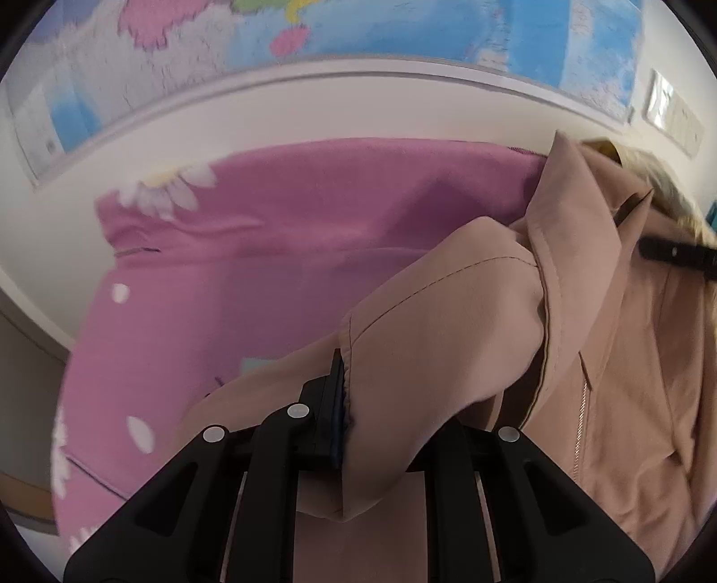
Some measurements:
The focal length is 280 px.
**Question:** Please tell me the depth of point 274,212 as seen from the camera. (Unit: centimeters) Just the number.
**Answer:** 30.0

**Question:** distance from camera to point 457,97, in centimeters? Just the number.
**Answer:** 21.3

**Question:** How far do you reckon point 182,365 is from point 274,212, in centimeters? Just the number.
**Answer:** 19.3

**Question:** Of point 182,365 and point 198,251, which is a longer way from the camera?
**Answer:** point 198,251

